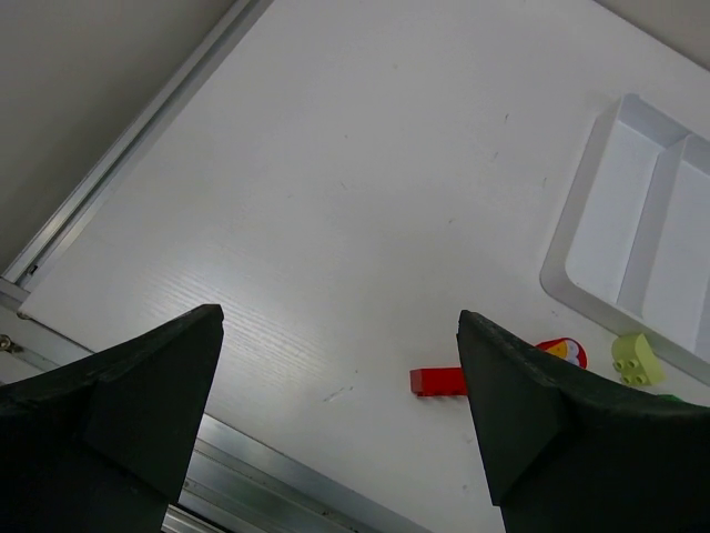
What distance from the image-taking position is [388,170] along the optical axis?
1.495ft

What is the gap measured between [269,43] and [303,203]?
0.191m

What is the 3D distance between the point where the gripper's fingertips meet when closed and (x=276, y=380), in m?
0.248

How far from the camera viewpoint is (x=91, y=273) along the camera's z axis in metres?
0.370

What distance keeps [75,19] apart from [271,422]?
356 millimetres

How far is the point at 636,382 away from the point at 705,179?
0.991 feet

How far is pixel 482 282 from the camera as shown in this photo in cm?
44.2

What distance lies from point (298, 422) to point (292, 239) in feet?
0.542

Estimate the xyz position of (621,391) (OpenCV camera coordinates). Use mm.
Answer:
(49, 22, 80)

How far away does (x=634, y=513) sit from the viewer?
61mm

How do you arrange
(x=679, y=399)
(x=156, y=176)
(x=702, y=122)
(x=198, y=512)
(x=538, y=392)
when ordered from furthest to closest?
(x=702, y=122)
(x=679, y=399)
(x=156, y=176)
(x=198, y=512)
(x=538, y=392)

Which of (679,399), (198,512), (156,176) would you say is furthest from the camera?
(679,399)

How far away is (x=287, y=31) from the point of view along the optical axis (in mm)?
479

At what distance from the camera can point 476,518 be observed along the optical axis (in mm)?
378

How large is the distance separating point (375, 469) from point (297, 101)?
36.6 centimetres

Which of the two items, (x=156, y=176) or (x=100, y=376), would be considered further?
(x=156, y=176)

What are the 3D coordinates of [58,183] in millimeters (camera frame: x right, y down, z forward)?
(-273, -80, 397)

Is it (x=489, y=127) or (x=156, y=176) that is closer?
(x=156, y=176)

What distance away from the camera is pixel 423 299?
42.4cm

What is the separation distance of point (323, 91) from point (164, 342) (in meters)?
0.416

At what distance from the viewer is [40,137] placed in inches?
14.04

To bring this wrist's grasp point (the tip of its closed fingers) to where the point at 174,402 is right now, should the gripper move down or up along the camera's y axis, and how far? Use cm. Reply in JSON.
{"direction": "down", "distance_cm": 1.8}

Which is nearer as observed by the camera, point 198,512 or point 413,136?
point 198,512

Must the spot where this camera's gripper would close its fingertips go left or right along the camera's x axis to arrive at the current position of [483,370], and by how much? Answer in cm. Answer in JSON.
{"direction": "right", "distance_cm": 4.1}

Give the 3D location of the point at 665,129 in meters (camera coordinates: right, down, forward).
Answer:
(0.376, -0.171, 0.522)

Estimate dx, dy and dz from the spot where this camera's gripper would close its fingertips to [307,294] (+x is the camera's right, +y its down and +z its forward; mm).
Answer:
(-37, 6, 253)

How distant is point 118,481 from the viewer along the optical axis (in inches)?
3.39
